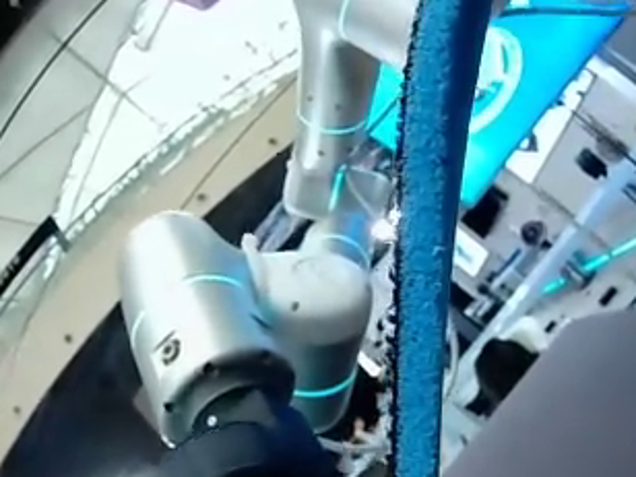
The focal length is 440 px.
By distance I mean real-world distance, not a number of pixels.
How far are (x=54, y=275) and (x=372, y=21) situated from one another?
20.213 ft

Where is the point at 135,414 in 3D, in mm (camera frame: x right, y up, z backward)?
(-2642, -2200, -5348)

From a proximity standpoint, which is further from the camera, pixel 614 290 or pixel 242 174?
pixel 242 174

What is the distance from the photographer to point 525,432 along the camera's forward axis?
59.8 cm

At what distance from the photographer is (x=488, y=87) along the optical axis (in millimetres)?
1455

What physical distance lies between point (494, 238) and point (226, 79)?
3.953 metres

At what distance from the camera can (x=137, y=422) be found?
17.422ft

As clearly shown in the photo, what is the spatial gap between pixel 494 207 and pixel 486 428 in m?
4.509

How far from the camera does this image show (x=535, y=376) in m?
0.799

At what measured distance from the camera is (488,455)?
677mm

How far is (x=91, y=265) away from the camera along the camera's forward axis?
531.7cm

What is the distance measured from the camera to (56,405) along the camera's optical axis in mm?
5304

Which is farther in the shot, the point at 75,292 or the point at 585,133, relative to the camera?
the point at 75,292

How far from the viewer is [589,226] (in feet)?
6.425

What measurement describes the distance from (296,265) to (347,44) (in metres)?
0.239

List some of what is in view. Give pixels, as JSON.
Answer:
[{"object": "insole", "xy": [428, 250]}]

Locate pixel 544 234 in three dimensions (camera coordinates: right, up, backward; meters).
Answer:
(2.522, 0.132, -4.500)

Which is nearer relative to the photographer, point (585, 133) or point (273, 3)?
point (585, 133)
